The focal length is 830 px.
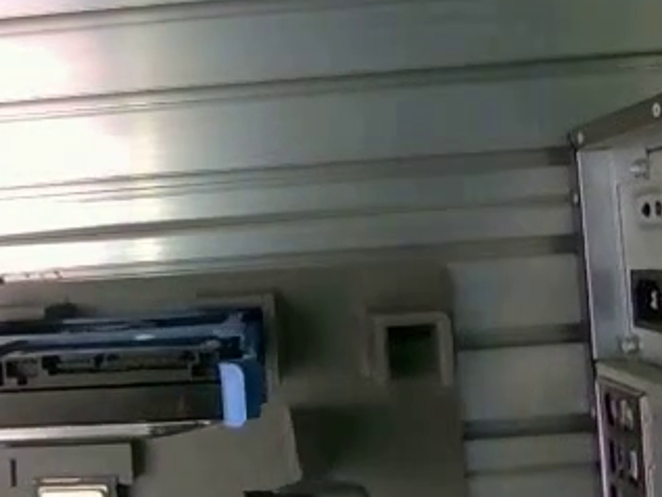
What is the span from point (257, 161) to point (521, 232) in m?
0.122

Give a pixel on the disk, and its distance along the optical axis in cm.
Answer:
[65,387], 21.7 cm

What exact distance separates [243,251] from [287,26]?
0.346 feet

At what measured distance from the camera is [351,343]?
1.217ft

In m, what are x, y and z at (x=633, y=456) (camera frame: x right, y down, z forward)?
(0.116, 0.080, 0.340)

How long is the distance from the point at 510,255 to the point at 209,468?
0.164 metres

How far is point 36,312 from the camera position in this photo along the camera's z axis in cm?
34.0

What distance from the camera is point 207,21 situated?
0.373 meters

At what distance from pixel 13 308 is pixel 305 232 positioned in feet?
0.437

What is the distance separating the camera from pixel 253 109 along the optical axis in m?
0.375

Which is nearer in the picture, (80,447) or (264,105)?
(80,447)

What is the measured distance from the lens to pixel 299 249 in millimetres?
376

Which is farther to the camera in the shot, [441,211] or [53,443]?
[441,211]

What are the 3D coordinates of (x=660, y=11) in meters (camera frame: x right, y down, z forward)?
(0.148, -0.108, 0.387)

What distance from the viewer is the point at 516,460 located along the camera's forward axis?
381 mm

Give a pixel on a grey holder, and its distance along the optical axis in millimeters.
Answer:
[397,433], 372 millimeters

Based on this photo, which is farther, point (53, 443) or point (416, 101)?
point (416, 101)

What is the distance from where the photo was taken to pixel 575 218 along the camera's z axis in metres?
0.383

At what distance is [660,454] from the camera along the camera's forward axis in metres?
0.318
